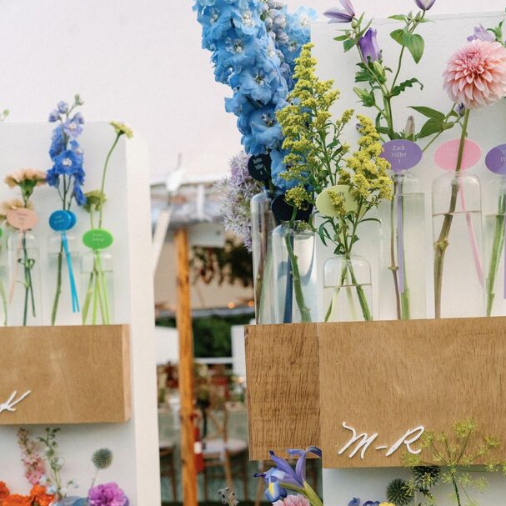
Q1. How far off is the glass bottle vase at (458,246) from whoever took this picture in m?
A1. roughly 1.57 m

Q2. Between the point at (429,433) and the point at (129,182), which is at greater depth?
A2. the point at (129,182)

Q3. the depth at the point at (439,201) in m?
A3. roughly 1.55 m

